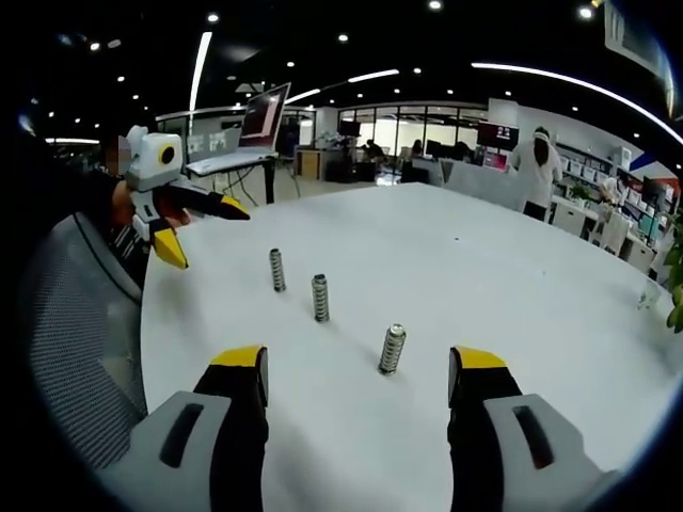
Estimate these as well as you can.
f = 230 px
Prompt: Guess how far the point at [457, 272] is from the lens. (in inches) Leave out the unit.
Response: 13.6

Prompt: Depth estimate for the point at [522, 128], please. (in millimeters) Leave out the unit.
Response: 2666

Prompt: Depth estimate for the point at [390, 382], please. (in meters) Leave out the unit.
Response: 0.175

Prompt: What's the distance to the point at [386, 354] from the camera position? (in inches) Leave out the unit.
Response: 6.9

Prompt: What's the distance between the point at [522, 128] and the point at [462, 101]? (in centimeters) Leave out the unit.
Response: 182.7

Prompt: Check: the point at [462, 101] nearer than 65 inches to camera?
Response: no

